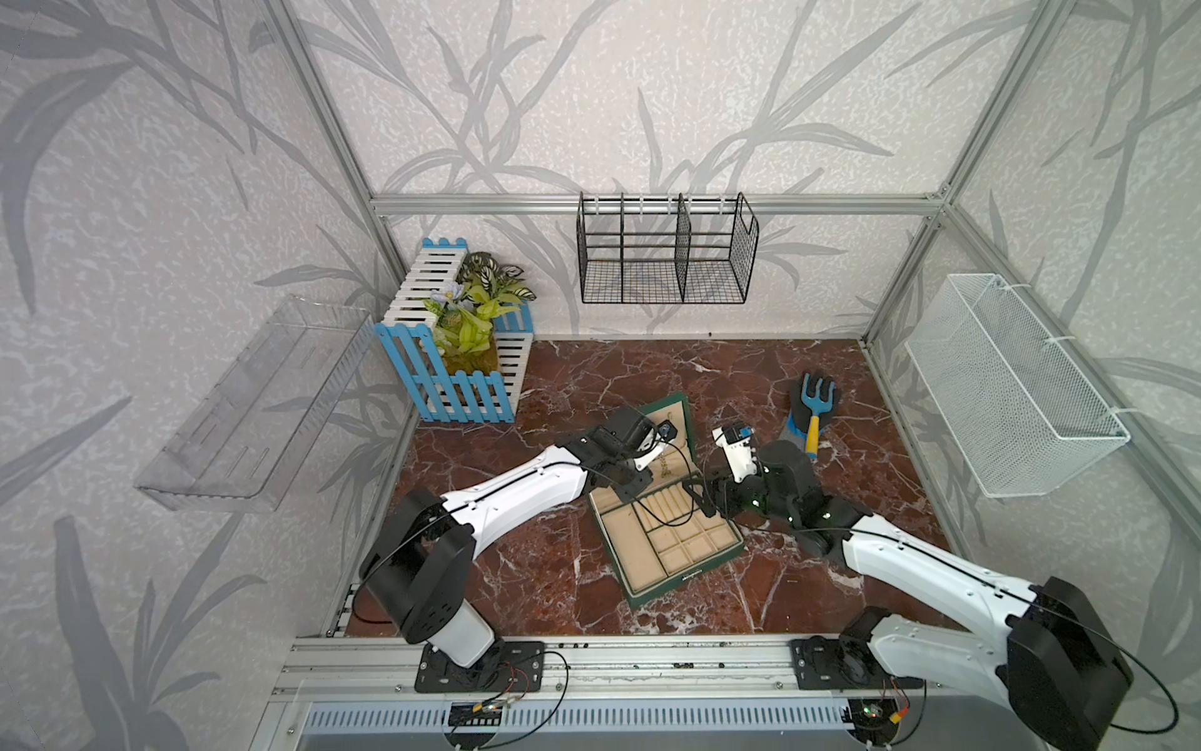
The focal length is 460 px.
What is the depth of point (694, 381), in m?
1.144
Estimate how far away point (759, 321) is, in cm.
124.6
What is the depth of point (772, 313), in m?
1.225
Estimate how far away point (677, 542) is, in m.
0.833
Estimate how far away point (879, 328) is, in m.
1.221
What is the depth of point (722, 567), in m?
0.855
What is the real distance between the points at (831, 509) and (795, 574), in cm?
29.7
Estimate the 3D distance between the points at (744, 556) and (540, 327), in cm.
76.3
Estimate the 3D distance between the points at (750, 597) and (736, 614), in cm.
4.0
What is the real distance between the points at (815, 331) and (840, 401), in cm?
25.4
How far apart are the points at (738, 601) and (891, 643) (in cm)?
26.4
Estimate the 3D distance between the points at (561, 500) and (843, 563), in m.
0.368
